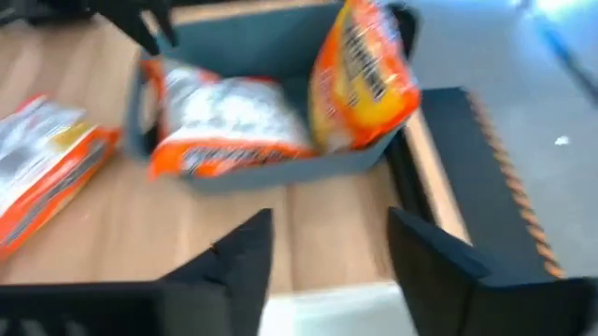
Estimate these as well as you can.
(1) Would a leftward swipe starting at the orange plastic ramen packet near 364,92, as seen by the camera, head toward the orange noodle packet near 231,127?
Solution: Yes
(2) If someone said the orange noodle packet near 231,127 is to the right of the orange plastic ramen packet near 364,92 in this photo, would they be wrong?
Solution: Yes
